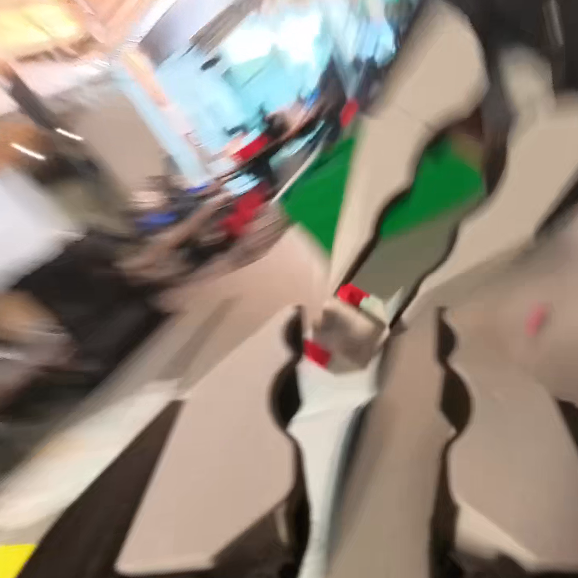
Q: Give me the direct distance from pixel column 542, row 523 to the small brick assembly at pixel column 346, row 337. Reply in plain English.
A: It's about 9.7 centimeters.
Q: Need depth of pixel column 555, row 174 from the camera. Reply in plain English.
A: About 14.2 centimeters.
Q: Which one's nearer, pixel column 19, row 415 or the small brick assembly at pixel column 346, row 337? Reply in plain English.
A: Should be the small brick assembly at pixel column 346, row 337.
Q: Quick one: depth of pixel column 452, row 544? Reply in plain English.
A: 6.7 centimeters.
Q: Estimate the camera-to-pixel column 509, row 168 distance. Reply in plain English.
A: Looks like 14.7 centimeters.
